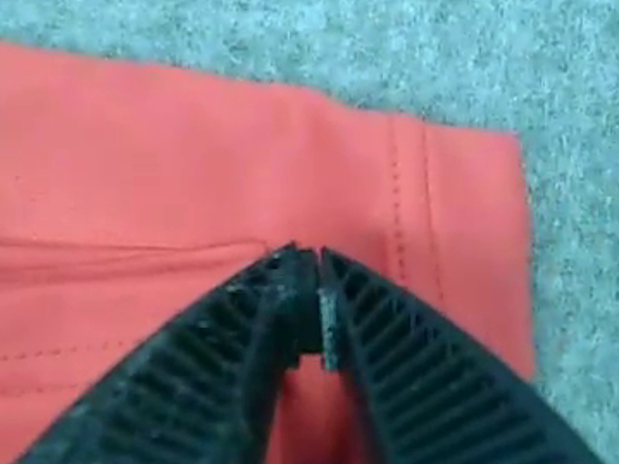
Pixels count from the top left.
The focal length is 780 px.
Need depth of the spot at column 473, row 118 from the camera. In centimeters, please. Approx. 17.7 centimeters.
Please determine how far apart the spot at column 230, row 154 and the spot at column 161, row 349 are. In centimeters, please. Approx. 5.9 centimeters.
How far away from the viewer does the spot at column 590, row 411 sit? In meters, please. Approx. 0.173 meters.
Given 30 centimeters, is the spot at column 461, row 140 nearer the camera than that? Yes.
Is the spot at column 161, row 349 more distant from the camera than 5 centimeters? Yes.
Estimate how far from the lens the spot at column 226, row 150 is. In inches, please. Approx. 6.2 inches.
